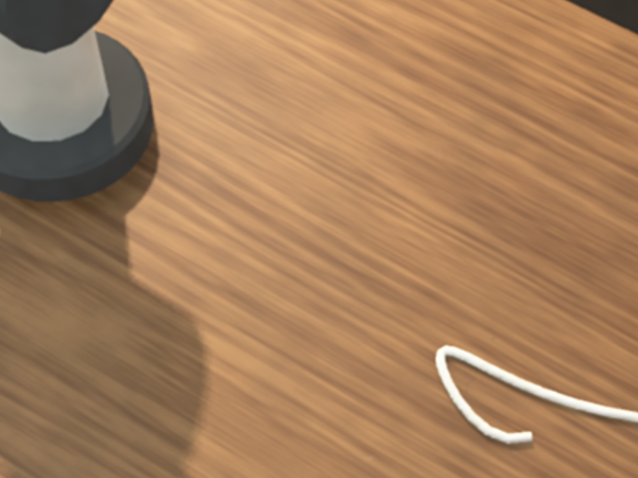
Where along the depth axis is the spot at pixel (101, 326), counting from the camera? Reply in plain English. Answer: From the lens, the spot at pixel (101, 326) is about 75.8 centimeters away.
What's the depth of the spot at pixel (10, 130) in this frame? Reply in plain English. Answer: In camera coordinates, the spot at pixel (10, 130) has a depth of 78.9 centimeters.
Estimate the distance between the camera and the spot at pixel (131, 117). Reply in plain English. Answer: The depth of the spot at pixel (131, 117) is 80.0 centimeters.
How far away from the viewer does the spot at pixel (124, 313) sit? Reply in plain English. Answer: The camera is separated from the spot at pixel (124, 313) by 76.3 centimeters.
